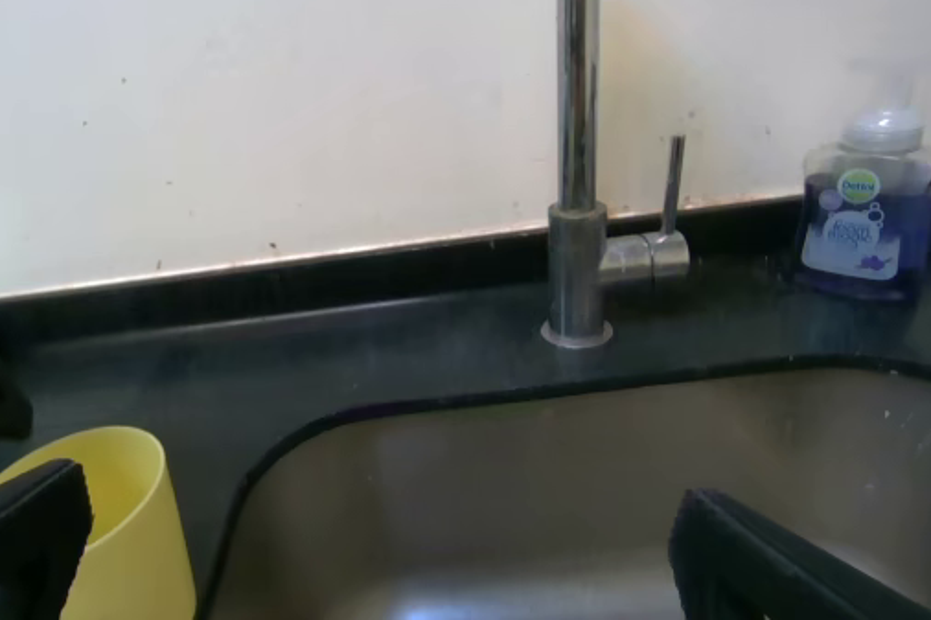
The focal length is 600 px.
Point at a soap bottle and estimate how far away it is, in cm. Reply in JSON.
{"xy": [874, 175], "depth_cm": 39.7}
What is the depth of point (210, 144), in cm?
48.3
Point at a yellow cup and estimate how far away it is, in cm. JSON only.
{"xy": [135, 582], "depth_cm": 22.4}
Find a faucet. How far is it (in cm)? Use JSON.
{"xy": [597, 262], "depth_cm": 39.5}
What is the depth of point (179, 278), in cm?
51.8
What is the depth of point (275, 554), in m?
0.36
